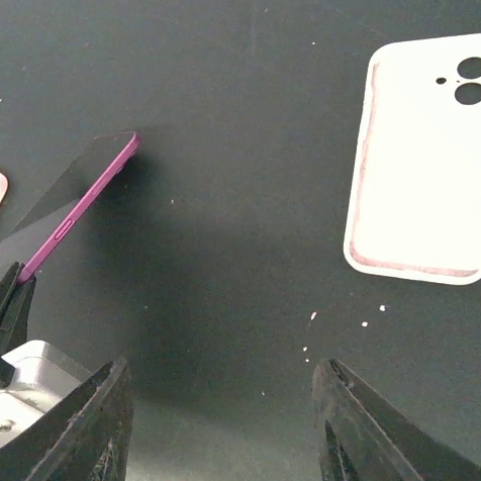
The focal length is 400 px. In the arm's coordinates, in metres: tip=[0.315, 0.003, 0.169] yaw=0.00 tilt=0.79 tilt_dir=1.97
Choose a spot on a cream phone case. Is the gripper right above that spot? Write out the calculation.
Cream phone case: pixel (422, 196)
Going straight down, the gripper lands at: (317, 361)
Offset right in the picture ≈ 0.068 m
Offset up in the picture ≈ 0.094 m
Picture right, in the arm's axes = (cos(yaw), sin(yaw)) = (cos(0.00), sin(0.00)) = (1.000, 0.000)
Picture up, in the arm's axes = (-sin(yaw), cos(yaw)) = (0.000, 1.000)
Move = offset right * picture right + offset up * picture up = 0.068 * (1.000, 0.000) + 0.094 * (0.000, 1.000) = (0.068, 0.094) m
Goal = tip + move = (0.315, 0.003) + (0.068, 0.094) = (0.383, 0.097) m
Distance to move = sqrt(0.068^2 + 0.094^2) = 0.116 m
Lined up (within 0.02 m)? 0.116 >= 0.02, so no
